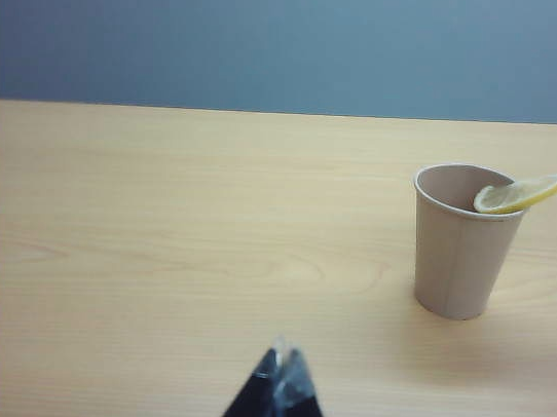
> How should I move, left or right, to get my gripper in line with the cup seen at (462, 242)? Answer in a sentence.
To reach the cup seen at (462, 242), the hand has to go right.
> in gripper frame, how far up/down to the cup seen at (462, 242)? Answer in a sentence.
In gripper coordinates, the vertical correction needed to align with the cup seen at (462, 242) is 9.8 cm down.
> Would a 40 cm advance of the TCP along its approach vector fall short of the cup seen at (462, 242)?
no
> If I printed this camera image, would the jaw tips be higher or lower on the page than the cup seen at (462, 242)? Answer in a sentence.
In the camera image, the jaw tips appear lower than the cup seen at (462, 242).
